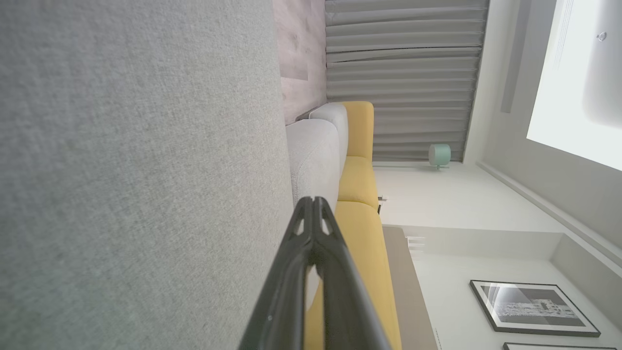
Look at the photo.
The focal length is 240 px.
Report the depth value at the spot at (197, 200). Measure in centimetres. The depth is 17.5 cm.
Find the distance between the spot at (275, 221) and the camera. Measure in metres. 0.333 m, roughly.
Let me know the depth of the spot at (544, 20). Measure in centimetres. I'd estimate 228.7 cm.
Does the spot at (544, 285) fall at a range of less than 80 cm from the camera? No
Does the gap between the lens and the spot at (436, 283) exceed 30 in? Yes
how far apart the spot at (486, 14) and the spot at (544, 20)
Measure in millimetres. I get 705 mm.
